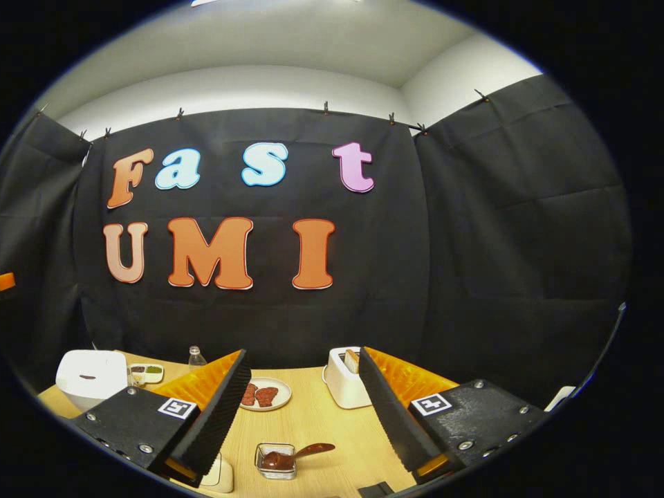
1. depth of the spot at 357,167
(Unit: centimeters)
approximately 92.1 cm
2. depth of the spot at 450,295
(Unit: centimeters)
approximately 80.4 cm
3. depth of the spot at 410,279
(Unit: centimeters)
approximately 91.6 cm
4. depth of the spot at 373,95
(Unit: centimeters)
approximately 116.2 cm
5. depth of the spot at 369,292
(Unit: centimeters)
approximately 87.0 cm
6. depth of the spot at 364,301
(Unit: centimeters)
approximately 86.5 cm
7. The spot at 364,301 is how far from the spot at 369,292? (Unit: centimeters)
approximately 4.8 cm
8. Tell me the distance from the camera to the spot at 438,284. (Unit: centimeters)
approximately 87.6 cm
